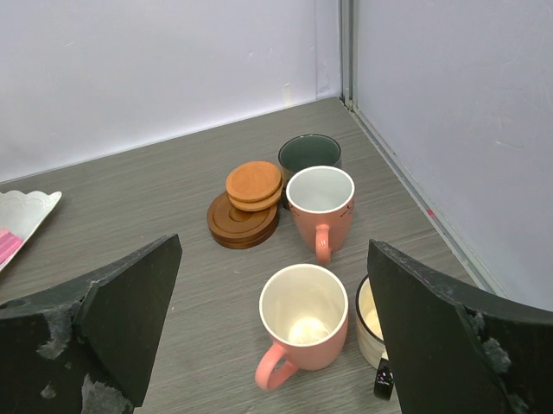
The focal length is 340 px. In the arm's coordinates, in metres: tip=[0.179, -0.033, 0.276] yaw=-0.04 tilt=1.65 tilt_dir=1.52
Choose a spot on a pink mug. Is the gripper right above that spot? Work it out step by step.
Pink mug: pixel (304, 297)
Spot straight below the gripper: (322, 407)
Offset right in the image ≈ -0.006 m
Offset up in the image ≈ 0.090 m
Image right, in the arm's axes = (cos(yaw), sin(yaw)) = (cos(-0.04), sin(-0.04)) = (0.999, -0.040)
Image up, in the arm's axes = (-sin(yaw), cos(yaw)) = (0.040, 0.999)
Move = offset right × image right + offset up × image up = -0.006 × (0.999, -0.040) + 0.090 × (0.040, 0.999) = (-0.002, 0.090) m
New position = tip + move = (0.179, -0.033) + (-0.002, 0.090) = (0.177, 0.057) m
Distance to move = √((-0.002)² + 0.090²) = 0.090 m
Lined up (within 0.02 m)? 0.090 ≥ 0.02, so no
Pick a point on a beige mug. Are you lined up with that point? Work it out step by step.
Beige mug: pixel (375, 341)
Spot straight below the gripper: (322, 407)
Offset right in the image ≈ 0.057 m
Offset up in the image ≈ 0.033 m
Image right, in the arm's axes = (cos(yaw), sin(yaw)) = (cos(-0.04), sin(-0.04)) = (0.999, -0.040)
Image up, in the arm's axes = (-sin(yaw), cos(yaw)) = (0.040, 0.999)
Move = offset right × image right + offset up × image up = 0.057 × (0.999, -0.040) + 0.033 × (0.040, 0.999) = (0.058, 0.031) m
New position = tip + move = (0.179, -0.033) + (0.058, 0.031) = (0.237, -0.002) m
Distance to move = √(0.058² + 0.031²) = 0.066 m
Lined up (within 0.02 m)? 0.066 ≥ 0.02, so no
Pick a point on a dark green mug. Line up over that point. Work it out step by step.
Dark green mug: pixel (309, 150)
Spot straight below the gripper: (322, 407)
Offset right in the image ≈ 0.015 m, ignoring height (the point only appears left of the landing spot because of the viewpoint)
Offset up in the image ≈ 0.326 m
Image right, in the arm's axes = (cos(yaw), sin(yaw)) = (cos(-0.04), sin(-0.04)) = (0.999, -0.040)
Image up, in the arm's axes = (-sin(yaw), cos(yaw)) = (0.040, 0.999)
Move = offset right × image right + offset up × image up = 0.015 × (0.999, -0.040) + 0.326 × (0.040, 0.999) = (0.028, 0.325) m
New position = tip + move = (0.179, -0.033) + (0.028, 0.325) = (0.207, 0.292) m
Distance to move = √(0.028² + 0.325²) = 0.326 m
Already lined up (within 0.02 m)? 0.326 ≥ 0.02, so no
